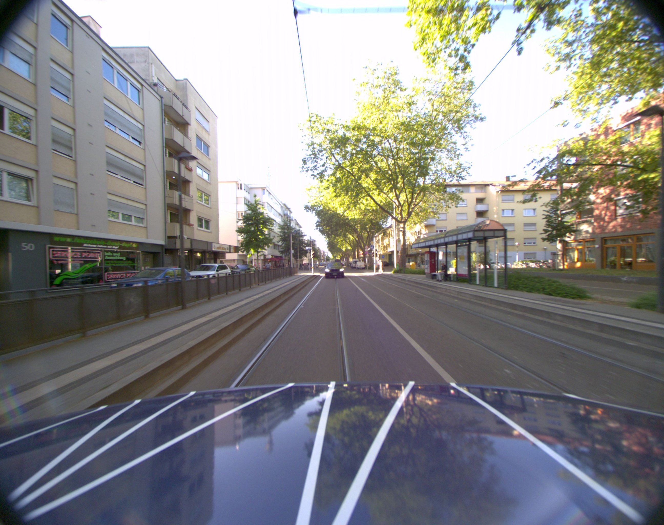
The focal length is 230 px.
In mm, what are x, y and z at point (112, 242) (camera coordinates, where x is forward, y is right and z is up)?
(14210, -13484, 1397)

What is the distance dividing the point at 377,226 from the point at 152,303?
50063 millimetres

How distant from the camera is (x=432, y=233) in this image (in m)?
45.0

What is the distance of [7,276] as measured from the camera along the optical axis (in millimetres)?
9828

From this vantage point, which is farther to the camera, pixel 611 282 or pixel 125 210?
pixel 125 210

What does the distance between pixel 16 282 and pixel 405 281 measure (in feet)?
64.5

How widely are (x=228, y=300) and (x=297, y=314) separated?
3023mm

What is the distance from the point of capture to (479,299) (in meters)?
8.17

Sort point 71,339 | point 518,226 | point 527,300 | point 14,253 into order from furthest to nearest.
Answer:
point 518,226 > point 14,253 > point 527,300 > point 71,339

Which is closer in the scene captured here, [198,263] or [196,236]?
[196,236]

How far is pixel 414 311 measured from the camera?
787 centimetres

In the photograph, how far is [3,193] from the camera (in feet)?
35.2

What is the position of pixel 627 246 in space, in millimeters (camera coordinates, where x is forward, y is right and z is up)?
(19676, 24809, 1576)

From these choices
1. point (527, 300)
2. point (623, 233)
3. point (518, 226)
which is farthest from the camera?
point (518, 226)

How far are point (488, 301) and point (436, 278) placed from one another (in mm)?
9110

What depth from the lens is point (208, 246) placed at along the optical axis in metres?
21.7

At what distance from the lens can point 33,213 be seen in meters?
10.6

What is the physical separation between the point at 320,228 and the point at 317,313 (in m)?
43.3

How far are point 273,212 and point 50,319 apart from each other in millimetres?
50616

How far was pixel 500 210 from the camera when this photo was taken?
4330cm

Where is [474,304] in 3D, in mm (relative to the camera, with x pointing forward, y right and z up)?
(8166, 4926, -1372)

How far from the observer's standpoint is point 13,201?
1015 cm

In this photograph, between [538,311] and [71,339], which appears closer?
[71,339]
